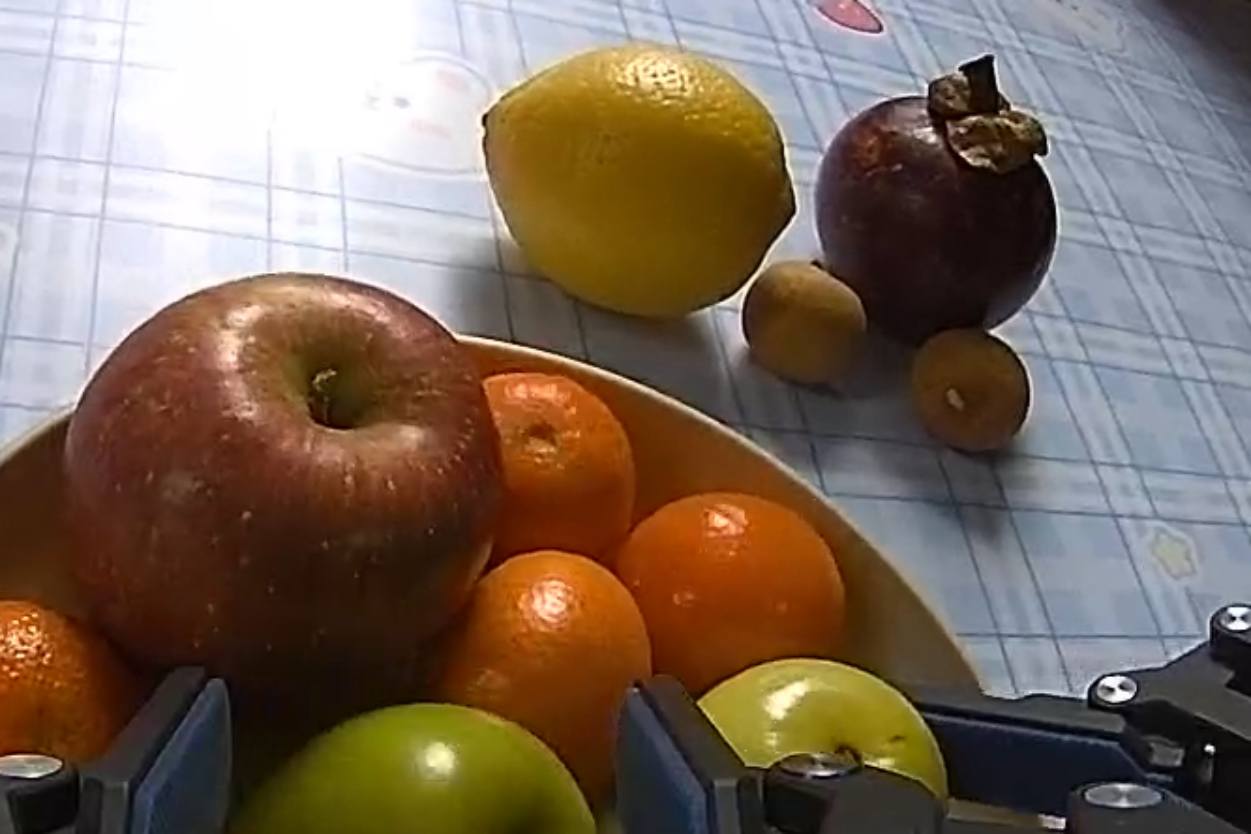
the lemon seen at (636,173) width (real) (cm)	5.7
the red apple seen at (282,450) width (real) (cm)	5.8
point-to-point distance the lemon seen at (636,173)–the red apple seen at (282,450) (cm)	12.1
the lemon seen at (636,173) z-depth (cm)	26.8
lens-to-red apple seen at (282,450) distance (cm)	17.4
